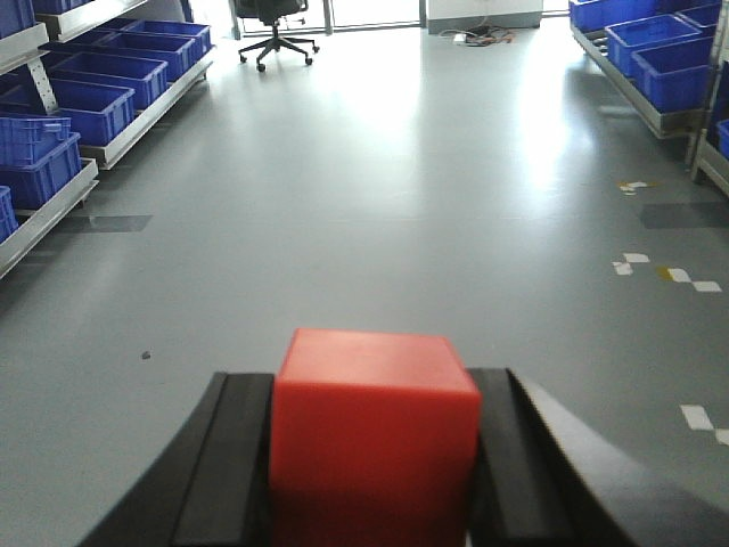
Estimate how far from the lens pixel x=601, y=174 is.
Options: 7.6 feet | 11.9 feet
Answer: 7.6 feet
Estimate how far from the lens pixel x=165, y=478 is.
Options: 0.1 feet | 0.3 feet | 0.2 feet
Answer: 0.3 feet
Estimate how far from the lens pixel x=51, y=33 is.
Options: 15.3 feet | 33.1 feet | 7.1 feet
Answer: 7.1 feet
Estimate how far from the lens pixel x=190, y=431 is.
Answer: 0.3 feet.
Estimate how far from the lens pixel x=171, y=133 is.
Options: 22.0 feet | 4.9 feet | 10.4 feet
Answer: 10.4 feet
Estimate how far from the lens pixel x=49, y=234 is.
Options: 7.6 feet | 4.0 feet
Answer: 7.6 feet
